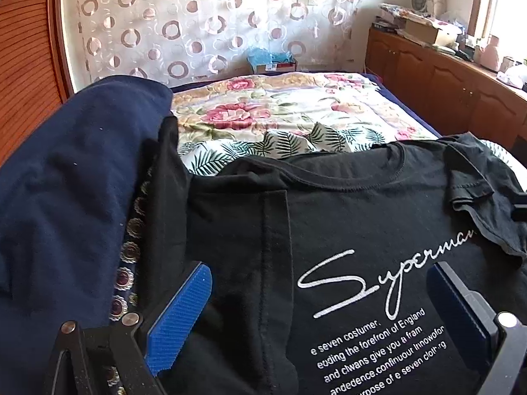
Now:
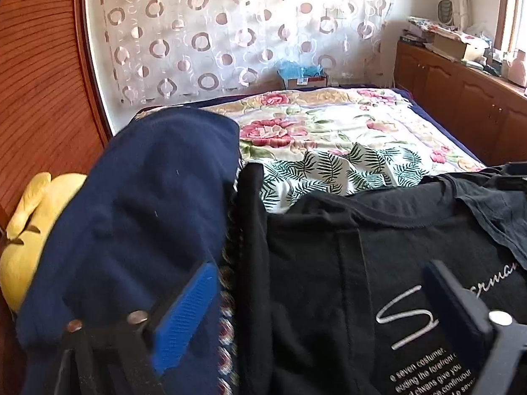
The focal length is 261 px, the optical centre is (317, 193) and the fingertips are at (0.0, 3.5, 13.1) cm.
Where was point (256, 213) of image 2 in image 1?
[164, 163]
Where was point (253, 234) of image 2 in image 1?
[158, 180]
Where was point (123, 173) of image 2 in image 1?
[56, 133]
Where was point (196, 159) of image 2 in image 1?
[120, 117]
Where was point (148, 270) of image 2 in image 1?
[64, 216]
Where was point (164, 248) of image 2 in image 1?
[78, 194]
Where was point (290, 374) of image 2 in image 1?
[192, 334]
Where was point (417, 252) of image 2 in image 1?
[353, 215]
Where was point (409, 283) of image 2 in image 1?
[339, 247]
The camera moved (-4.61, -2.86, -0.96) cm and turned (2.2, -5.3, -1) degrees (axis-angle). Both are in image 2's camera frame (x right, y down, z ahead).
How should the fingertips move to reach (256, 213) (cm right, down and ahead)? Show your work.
In image 1: (164, 163)
Lens distortion: too large to triangulate
Estimated depth ≈ 17.3 cm
Right of the camera = (x − centre x) × depth ÷ focal length = (256 − 317) × 17.3 ÷ 261 = -4.0 cm
Down from the camera = (y − centre y) × depth ÷ focal length = (213 − 193) × 17.3 ÷ 261 = 1.3 cm
Offset = (right, down, depth) − fingertips = (-4.0, 1.3, 17.3) − (0.0, 3.5, 13.1) = (-4.0, -2.2, 4.2) cm
Between the fingers? no
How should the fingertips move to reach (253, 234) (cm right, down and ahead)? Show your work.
In image 1: (158, 180)
Lens distortion: too large to triangulate
Estimated depth ≈ 16.4 cm
Right of the camera = (x − centre x) × depth ÷ focal length = (253 − 317) × 16.4 ÷ 261 = -4.0 cm
Down from the camera = (y − centre y) × depth ÷ focal length = (234 − 193) × 16.4 ÷ 261 = 2.6 cm
Offset = (right, down, depth) − fingertips = (-4.0, 2.6, 16.4) − (0.0, 3.5, 13.1) = (-4.0, -0.9, 3.3) cm
Between the fingers? no
